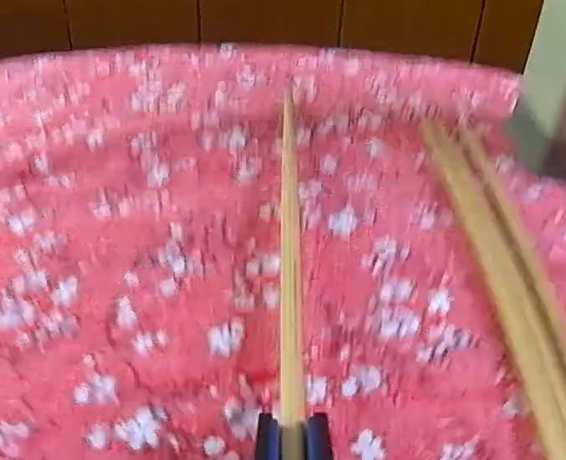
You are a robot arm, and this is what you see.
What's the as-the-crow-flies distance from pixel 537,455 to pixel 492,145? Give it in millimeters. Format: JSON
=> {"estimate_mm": 171}
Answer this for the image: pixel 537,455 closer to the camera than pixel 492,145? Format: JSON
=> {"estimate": true}
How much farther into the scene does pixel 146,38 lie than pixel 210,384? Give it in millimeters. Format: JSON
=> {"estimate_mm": 1226}
